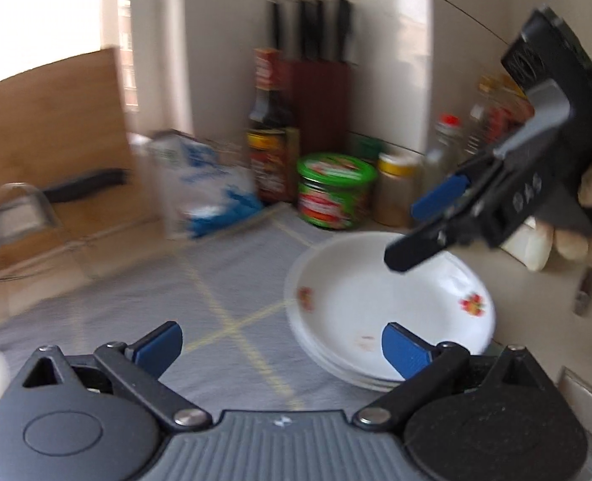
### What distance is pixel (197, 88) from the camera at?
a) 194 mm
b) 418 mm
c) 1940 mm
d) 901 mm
b

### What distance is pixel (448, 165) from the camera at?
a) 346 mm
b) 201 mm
a

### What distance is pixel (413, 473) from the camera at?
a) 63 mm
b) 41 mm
b

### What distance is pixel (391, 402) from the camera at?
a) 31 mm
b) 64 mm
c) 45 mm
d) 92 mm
b

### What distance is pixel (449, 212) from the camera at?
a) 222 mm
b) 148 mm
b

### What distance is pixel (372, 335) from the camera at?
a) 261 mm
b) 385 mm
a

